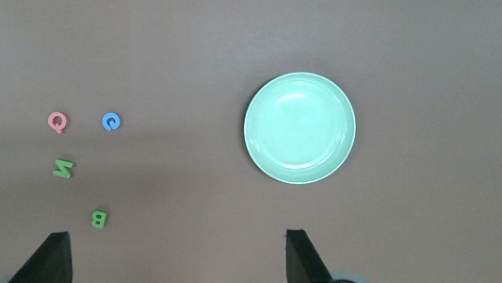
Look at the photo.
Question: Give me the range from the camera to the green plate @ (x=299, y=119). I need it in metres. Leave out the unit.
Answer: 0.657

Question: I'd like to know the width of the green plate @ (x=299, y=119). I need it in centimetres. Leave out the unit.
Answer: 19.7

